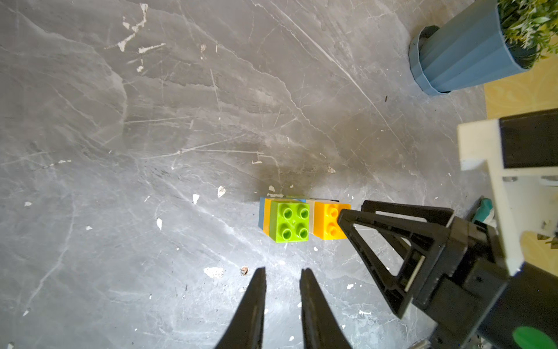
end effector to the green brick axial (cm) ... 9.1
